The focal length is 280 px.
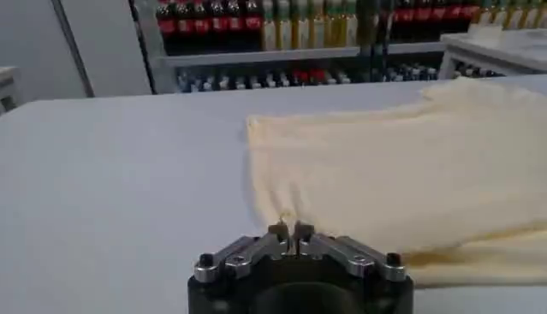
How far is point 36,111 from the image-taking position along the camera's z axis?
1.674 ft

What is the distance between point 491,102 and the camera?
482mm

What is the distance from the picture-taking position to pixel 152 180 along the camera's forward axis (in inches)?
12.40

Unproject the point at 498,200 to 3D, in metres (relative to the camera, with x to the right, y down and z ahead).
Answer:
(0.214, 0.041, 0.266)

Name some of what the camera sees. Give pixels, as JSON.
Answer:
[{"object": "hem", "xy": [288, 223]}]

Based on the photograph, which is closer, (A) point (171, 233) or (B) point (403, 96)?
(A) point (171, 233)

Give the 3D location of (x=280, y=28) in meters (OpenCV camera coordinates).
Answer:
(0.029, -0.550, 1.213)

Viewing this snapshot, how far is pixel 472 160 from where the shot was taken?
0.33 m

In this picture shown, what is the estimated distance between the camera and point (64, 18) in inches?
63.35

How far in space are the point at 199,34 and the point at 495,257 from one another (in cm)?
125.3

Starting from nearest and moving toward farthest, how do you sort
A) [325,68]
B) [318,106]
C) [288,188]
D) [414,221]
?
1. [414,221]
2. [288,188]
3. [318,106]
4. [325,68]

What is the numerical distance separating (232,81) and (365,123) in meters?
1.06

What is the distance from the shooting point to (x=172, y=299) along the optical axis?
0.19m

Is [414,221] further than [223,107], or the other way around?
[223,107]

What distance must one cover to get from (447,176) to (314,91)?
31.3 centimetres

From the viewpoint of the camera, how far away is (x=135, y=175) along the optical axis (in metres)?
0.32

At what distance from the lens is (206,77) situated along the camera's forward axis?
4.628ft

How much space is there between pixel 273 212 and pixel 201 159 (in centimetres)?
13.5
